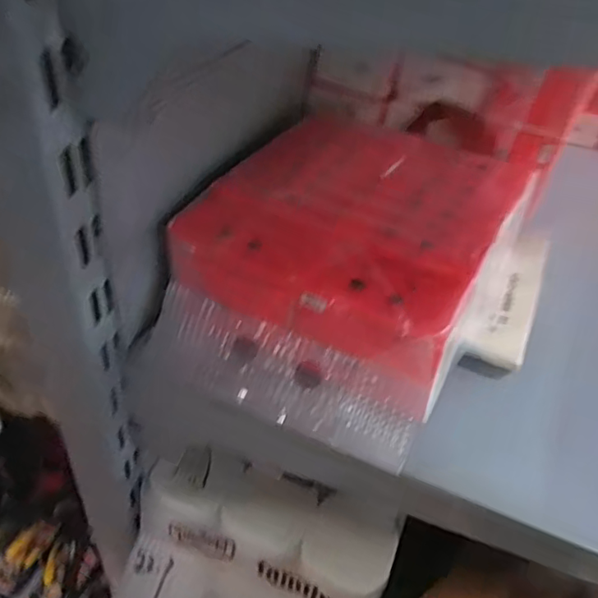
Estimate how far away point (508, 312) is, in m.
0.461
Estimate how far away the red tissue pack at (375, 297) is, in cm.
43.9
